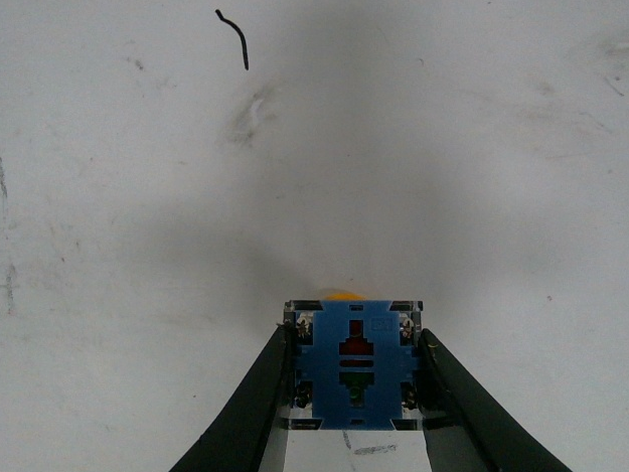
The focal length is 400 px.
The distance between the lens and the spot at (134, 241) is 17.6 centimetres.
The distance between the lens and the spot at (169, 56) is 18.9 centimetres.
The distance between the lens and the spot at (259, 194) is 17.6 centimetres.
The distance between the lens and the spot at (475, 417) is 7.0 centimetres.
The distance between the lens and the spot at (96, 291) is 17.4 centimetres.
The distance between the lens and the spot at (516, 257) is 16.7 centimetres.
